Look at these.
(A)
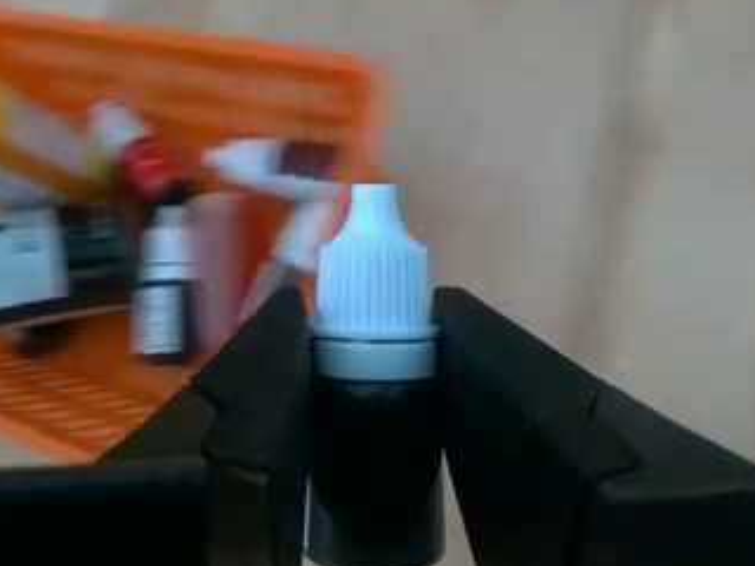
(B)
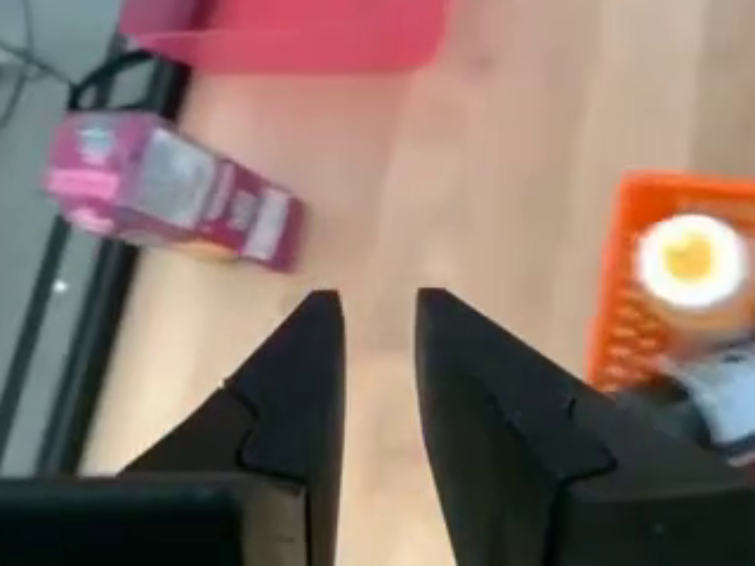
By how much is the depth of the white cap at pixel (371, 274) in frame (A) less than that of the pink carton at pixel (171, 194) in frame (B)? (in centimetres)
24.1 cm
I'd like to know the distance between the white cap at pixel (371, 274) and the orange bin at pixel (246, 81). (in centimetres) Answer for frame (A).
12.4 cm
